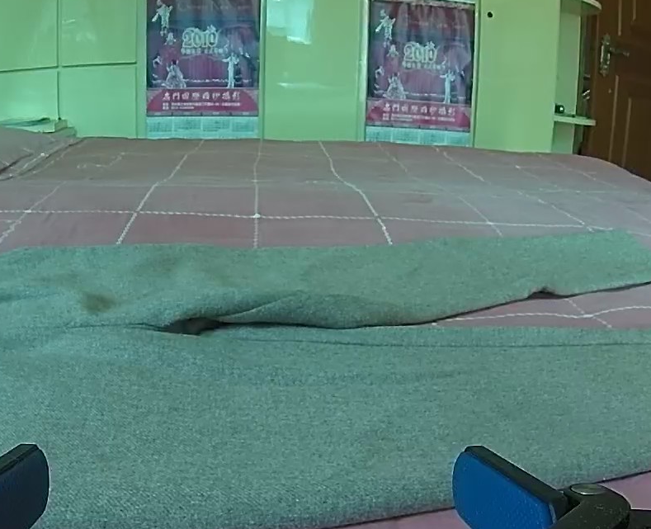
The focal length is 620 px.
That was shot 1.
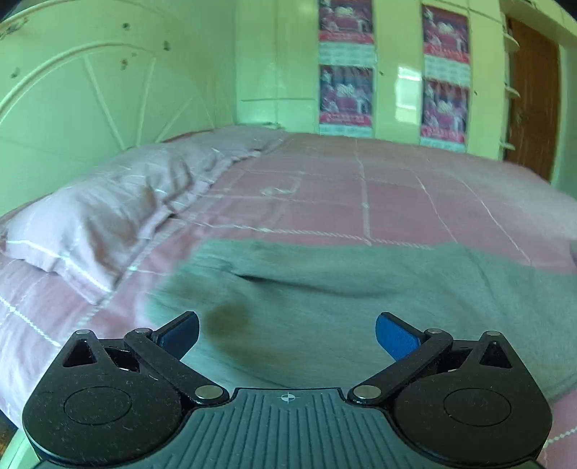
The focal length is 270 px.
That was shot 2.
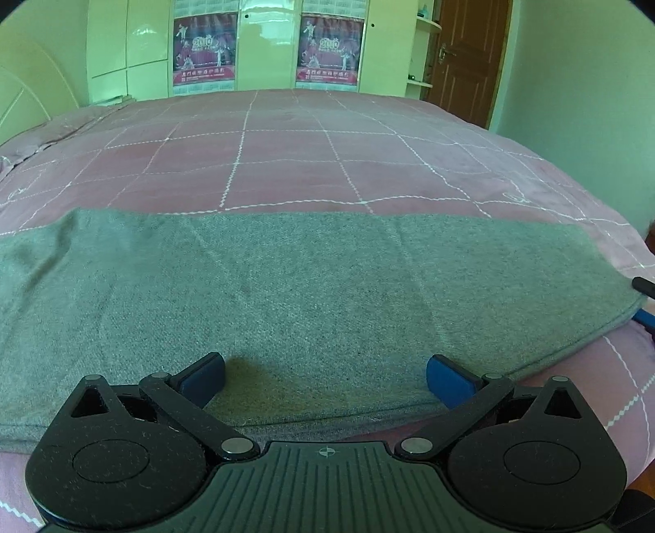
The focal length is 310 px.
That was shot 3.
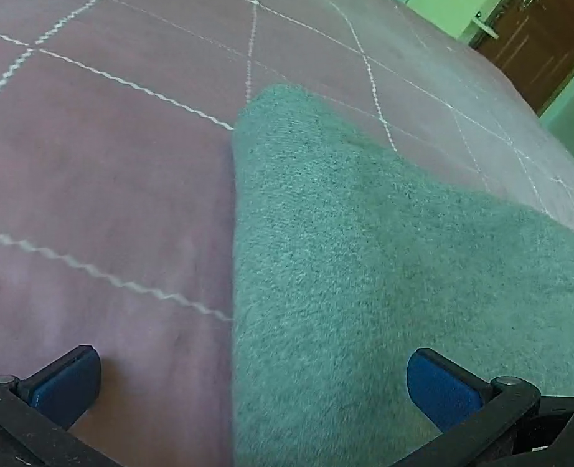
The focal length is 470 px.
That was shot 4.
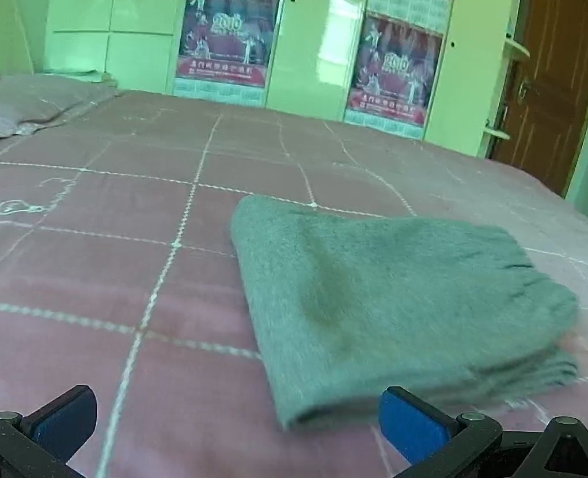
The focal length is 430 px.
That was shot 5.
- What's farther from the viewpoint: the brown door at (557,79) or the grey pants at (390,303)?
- The brown door
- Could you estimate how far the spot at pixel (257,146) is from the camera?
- Roughly 85.7 centimetres
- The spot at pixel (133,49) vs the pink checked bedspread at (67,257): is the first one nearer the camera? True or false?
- False
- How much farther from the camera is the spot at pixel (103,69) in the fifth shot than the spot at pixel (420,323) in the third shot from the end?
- 145.5 centimetres
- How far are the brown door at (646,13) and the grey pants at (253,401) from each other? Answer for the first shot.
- Roughly 301.3 centimetres
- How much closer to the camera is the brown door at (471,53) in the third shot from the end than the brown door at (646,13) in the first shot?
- 68.3 centimetres
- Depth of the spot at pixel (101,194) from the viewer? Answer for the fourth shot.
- Roughly 19.6 centimetres
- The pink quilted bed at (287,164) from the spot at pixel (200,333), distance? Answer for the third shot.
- Roughly 31.7 centimetres
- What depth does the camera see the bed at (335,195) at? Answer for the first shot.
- Roughly 86.5 centimetres
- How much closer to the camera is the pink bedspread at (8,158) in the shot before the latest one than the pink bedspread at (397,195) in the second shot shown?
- 34.6 centimetres
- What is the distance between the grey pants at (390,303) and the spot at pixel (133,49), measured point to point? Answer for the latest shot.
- Roughly 170.1 centimetres
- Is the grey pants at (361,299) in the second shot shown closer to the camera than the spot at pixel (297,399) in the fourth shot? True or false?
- False
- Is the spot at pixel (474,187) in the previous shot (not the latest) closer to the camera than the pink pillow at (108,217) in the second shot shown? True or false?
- False
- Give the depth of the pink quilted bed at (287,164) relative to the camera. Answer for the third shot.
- Roughly 41.0 centimetres
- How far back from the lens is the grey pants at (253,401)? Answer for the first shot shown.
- Roughly 34.0 centimetres
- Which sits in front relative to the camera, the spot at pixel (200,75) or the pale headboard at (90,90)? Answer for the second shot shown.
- The pale headboard at (90,90)
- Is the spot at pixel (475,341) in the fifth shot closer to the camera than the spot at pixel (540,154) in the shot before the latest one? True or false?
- True
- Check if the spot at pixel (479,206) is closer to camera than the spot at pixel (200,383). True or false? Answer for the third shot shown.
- False
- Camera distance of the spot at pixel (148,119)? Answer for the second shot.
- Roughly 85.0 centimetres
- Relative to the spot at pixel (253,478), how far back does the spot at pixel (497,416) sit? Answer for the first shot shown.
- Roughly 6.7 centimetres
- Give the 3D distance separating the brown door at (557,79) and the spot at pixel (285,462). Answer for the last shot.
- Roughly 299.7 centimetres
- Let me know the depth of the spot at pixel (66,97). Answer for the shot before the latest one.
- Roughly 22.9 centimetres
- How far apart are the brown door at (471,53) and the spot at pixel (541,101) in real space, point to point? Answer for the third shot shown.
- Roughly 71.6 centimetres
